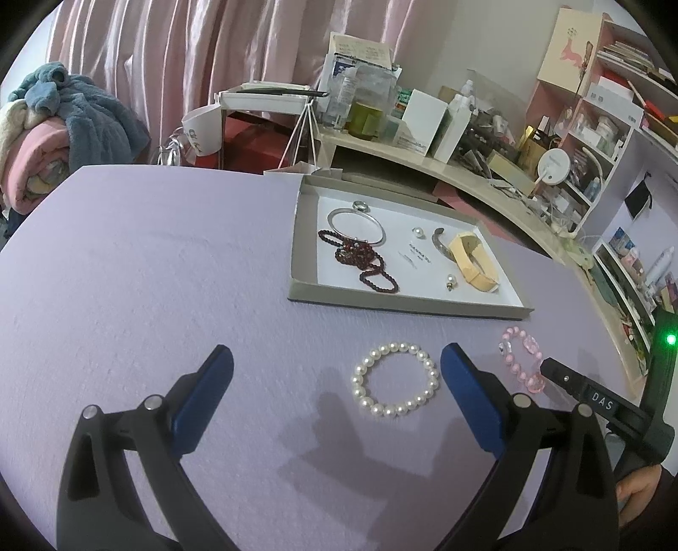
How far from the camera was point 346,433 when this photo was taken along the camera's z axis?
0.505 ft

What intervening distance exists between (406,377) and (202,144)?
586 millimetres

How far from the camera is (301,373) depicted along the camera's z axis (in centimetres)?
17.8

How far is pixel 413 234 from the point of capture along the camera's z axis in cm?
34.1

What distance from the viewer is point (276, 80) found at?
69.6cm

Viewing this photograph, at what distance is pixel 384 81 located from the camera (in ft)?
1.829

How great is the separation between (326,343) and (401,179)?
65.8 cm

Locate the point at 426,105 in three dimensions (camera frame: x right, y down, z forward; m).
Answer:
(0.249, -0.486, 0.592)

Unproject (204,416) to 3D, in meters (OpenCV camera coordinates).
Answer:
(-0.047, 0.049, 0.072)

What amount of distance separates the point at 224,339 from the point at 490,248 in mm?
382

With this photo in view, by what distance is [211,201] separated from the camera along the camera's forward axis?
285 millimetres

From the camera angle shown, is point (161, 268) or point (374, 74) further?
point (374, 74)

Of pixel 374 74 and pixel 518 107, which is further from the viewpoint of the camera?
pixel 518 107

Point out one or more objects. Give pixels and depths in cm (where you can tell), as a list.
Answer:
- dark red bead strand (364, 258)
- shallow grey tray (303, 237): 27.6 cm
- cream watch strap (473, 261)
- cluttered curved desk (466, 173): 73.4 cm
- silver bangle (356, 224)
- pink bracelet (521, 358)

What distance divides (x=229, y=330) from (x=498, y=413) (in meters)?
0.181

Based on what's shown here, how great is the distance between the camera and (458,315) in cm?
25.7

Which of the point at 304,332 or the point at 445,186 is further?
the point at 445,186

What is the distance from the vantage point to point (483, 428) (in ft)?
0.217
